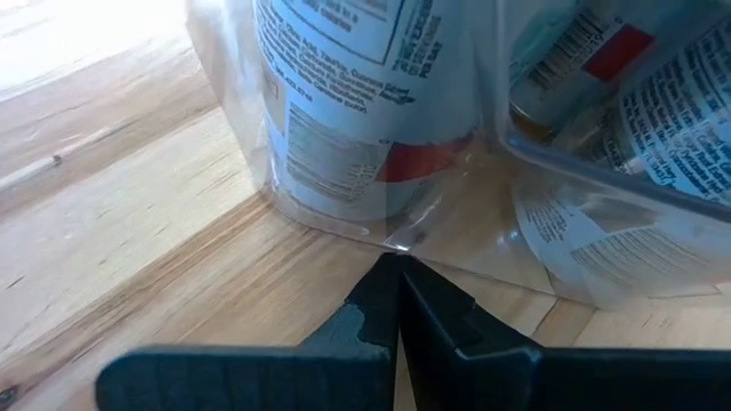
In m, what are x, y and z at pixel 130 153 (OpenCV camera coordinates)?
(-0.068, -0.016, 0.105)

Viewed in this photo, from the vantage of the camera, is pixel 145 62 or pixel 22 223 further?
pixel 145 62

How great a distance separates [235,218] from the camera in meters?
0.104

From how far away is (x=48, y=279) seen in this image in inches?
3.55

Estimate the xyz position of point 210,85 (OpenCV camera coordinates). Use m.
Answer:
(-0.050, -0.039, 0.118)

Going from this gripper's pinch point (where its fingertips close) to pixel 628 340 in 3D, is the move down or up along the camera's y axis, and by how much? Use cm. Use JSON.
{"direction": "down", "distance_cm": 2.2}

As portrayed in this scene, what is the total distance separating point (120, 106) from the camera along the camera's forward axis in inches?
4.29

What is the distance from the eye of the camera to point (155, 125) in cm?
10.9

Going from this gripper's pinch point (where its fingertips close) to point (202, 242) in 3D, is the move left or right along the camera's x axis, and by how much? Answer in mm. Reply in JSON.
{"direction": "left", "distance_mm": 55}

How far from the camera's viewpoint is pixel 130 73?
11.3 centimetres

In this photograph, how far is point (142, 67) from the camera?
0.115 metres

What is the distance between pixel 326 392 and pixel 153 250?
0.265ft

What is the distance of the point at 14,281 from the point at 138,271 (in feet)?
0.089

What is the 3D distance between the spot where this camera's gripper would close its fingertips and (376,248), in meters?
0.011

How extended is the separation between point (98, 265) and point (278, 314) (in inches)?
1.85

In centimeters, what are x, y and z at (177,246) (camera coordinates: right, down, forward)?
(-5.1, 1.0, 9.9)

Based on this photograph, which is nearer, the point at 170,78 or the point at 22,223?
the point at 22,223

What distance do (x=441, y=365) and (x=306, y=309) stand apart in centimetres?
4.6

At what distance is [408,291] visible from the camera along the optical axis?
0.084 m

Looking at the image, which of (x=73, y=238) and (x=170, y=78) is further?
(x=170, y=78)

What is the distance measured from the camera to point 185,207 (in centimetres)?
10.2

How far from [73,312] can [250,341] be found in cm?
4.3

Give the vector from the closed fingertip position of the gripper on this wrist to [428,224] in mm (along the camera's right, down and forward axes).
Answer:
(9, -14, 7)

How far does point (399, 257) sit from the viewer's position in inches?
4.08

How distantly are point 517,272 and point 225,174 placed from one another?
0.093 m
